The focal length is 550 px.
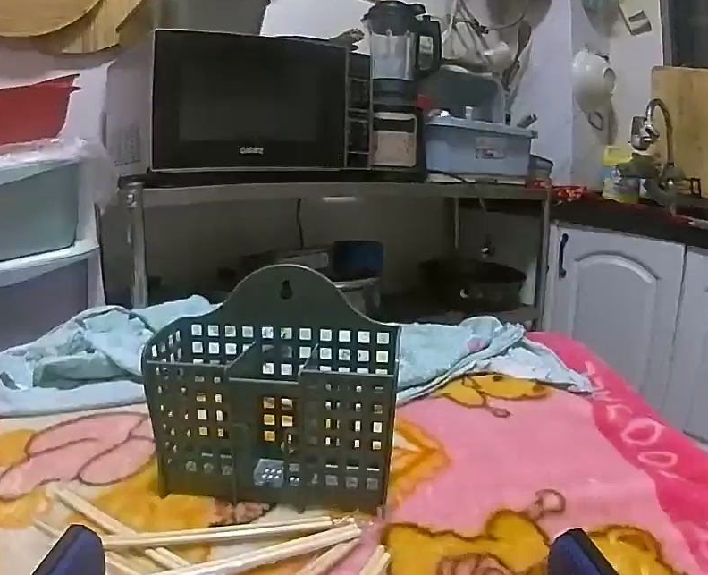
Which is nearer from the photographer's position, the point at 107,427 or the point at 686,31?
the point at 107,427

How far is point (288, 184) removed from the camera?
1.002 m

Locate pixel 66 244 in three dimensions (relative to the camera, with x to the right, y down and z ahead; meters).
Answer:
(-0.479, -0.088, 0.836)

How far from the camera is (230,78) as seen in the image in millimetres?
914

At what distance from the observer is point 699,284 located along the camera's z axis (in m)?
1.211

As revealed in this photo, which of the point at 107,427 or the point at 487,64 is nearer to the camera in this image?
the point at 107,427

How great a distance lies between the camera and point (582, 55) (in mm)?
1704

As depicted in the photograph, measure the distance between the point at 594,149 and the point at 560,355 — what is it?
1421 mm

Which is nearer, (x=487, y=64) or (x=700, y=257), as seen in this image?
(x=700, y=257)

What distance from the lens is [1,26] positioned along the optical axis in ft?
2.919

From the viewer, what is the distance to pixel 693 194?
163.4 cm

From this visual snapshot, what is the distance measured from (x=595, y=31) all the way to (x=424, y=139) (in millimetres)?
1131

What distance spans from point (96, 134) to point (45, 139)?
1.174 ft

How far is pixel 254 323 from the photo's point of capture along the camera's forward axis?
0.418 metres

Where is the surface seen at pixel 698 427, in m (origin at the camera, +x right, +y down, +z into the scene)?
(0.935, 0.334, 1.233)

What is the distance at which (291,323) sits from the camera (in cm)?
41.5

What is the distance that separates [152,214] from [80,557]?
1.238 meters

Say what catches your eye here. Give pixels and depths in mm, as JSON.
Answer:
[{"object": "black microwave", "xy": [256, 100], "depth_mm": 950}]
